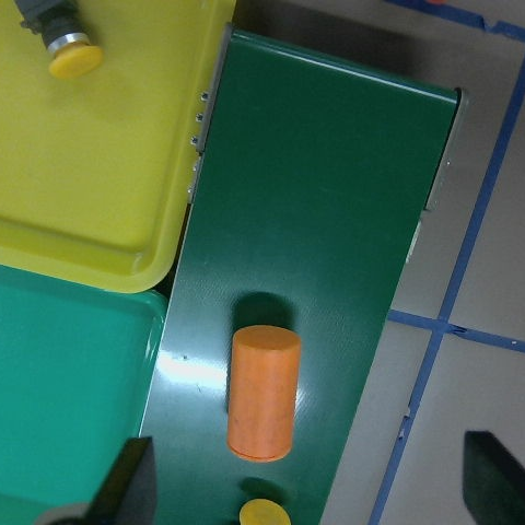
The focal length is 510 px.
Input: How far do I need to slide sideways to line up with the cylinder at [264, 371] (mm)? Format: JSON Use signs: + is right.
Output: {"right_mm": -15}
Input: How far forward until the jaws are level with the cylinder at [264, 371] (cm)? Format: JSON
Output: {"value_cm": 17.0}
